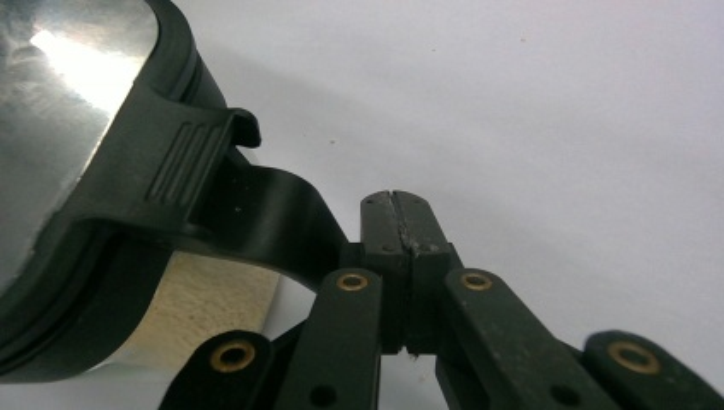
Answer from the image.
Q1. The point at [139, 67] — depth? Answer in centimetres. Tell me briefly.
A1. The estimated depth of the point at [139, 67] from the camera is 7.5 cm.

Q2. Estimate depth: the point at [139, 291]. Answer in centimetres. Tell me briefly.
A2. The point at [139, 291] sits 8.1 cm from the camera.

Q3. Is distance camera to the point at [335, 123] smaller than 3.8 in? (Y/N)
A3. N

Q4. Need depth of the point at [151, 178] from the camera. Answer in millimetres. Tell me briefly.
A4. The camera sees the point at [151, 178] at a depth of 69 mm.

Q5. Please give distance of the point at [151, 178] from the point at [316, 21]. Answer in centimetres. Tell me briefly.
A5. The real-world distance between the point at [151, 178] and the point at [316, 21] is approximately 16.3 cm.

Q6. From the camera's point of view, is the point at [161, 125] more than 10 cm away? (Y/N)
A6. N

